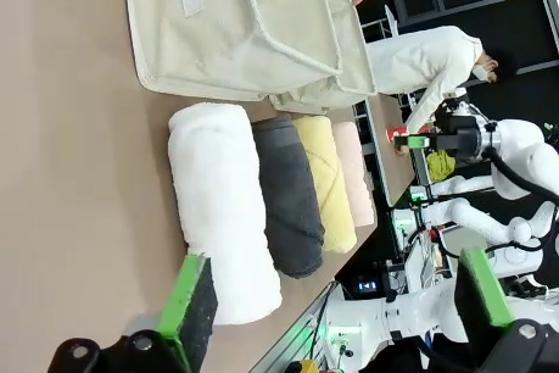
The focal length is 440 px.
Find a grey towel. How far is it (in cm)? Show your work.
Location: (294, 227)
Opposite edges: (271, 120), (304, 276)
Size in the image = sqrt((304 - 271)**2 + (276 - 120)**2) = 159 px
Physical size ~ 20.3 cm
Depth = focal length * physical size / size in the image = 440 * 20.3 / 159 = 56.2 cm
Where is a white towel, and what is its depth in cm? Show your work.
Location: (214, 163)
Opposite edges: (204, 104), (242, 322)
Size in the image = sqrt((242 - 204)**2 + (322 - 104)**2) = 221 px
Physical size ~ 20.5 cm
Depth = focal length * physical size / size in the image = 440 * 20.5 / 221 = 40.8 cm
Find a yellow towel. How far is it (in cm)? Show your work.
Location: (314, 129)
Opposite edges: (311, 118), (343, 251)
Size in the image = sqrt((343 - 311)**2 + (251 - 118)**2) = 137 px
Physical size ~ 21.9 cm
Depth = focal length * physical size / size in the image = 440 * 21.9 / 137 = 70.3 cm
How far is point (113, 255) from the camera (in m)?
0.317
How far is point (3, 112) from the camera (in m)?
0.241
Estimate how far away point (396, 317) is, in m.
0.998
